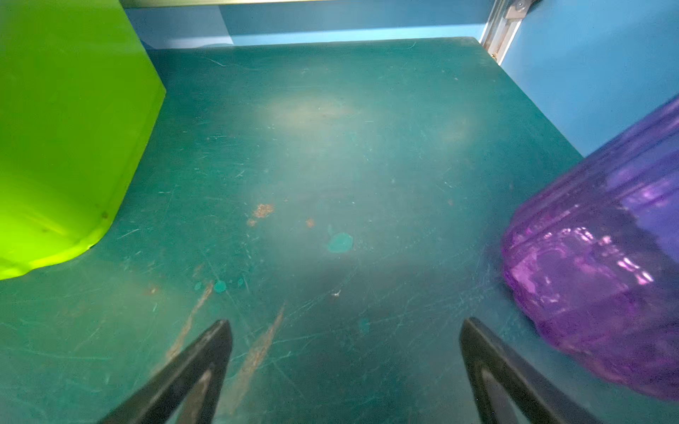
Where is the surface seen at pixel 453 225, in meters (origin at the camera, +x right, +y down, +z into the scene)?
(0.087, 0.022, 0.185)

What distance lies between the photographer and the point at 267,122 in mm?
260

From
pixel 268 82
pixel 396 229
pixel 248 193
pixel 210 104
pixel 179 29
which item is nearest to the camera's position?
pixel 396 229

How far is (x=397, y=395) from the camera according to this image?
0.416 feet

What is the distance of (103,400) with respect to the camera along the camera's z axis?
12.7 cm

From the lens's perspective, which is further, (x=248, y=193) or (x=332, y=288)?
(x=248, y=193)

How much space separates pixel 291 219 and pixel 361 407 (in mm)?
118

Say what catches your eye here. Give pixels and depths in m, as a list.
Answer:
- blue-purple vase (603, 256): 0.097 m

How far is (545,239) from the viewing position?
4.76 inches

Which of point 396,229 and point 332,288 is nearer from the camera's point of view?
point 332,288

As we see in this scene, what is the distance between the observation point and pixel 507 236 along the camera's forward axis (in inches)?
6.02

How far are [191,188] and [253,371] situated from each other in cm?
14.8

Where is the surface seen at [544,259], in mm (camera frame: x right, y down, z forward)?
(102, 31, 120)

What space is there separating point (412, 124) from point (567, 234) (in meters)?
0.172

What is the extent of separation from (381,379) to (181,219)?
178 mm

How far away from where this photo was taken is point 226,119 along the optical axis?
0.263 metres

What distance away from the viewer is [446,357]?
136mm

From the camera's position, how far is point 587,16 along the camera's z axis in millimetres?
264
